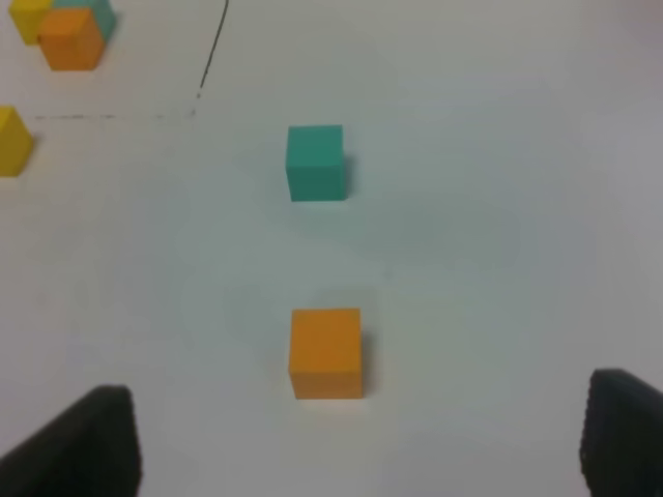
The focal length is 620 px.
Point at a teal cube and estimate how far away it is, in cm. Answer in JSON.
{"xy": [316, 163], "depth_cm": 44.1}
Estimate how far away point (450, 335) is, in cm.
39.4
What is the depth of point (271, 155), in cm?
50.7
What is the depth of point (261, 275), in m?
0.431
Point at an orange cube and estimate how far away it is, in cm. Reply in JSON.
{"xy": [326, 352], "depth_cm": 34.9}
